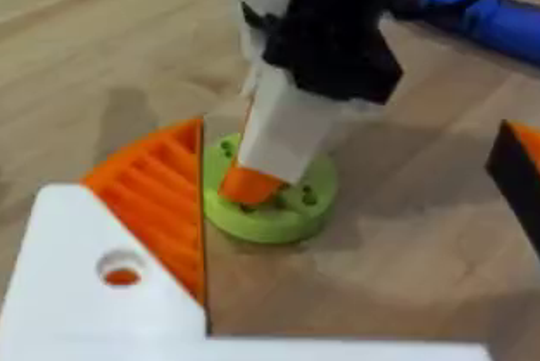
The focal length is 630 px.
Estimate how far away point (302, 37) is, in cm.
28.5
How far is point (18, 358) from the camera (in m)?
0.10
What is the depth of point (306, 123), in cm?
30.8
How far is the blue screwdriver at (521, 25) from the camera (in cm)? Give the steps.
Actual size ≈ 4.5 cm
Opposite edges: (512, 56), (528, 3)
Apparent size = √((528 - 512)² + (56 - 3)²) = 55 px
Distance from the camera = focal length × actual size / apparent size = 630 × 4.5 / 55 = 51.5 cm
